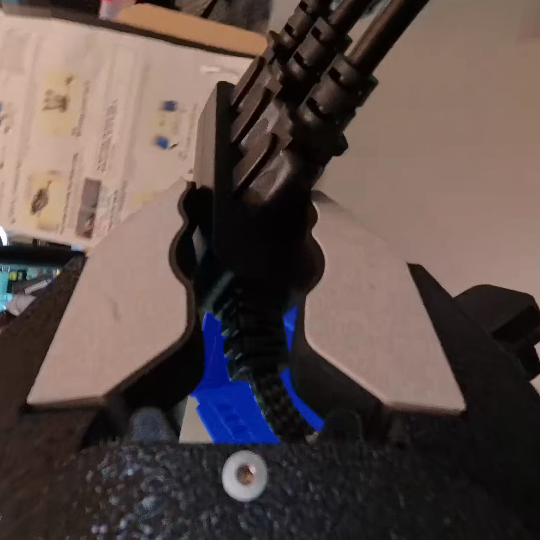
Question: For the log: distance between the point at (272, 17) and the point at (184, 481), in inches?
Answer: The distance from the point at (272, 17) to the point at (184, 481) is 31 inches.

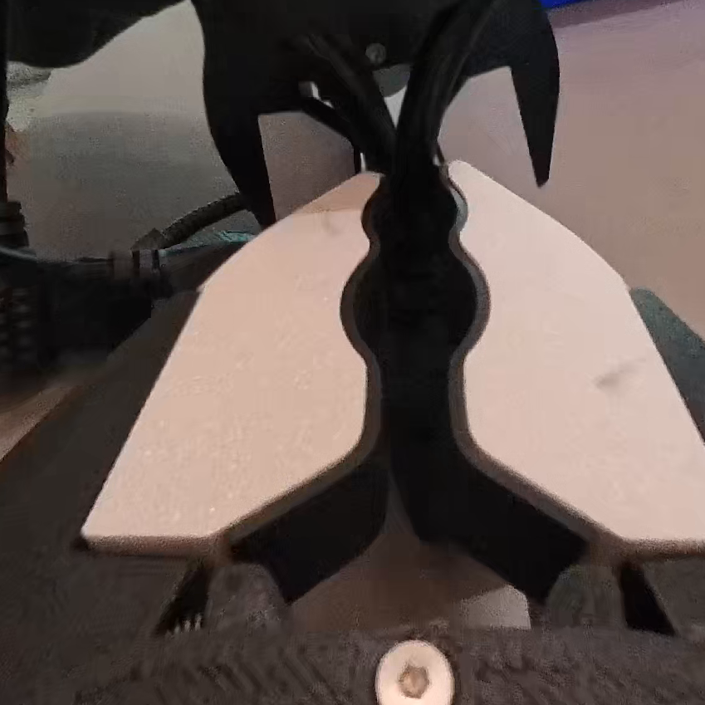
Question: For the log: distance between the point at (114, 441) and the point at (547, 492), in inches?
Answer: The distance from the point at (114, 441) to the point at (547, 492) is 2 inches.

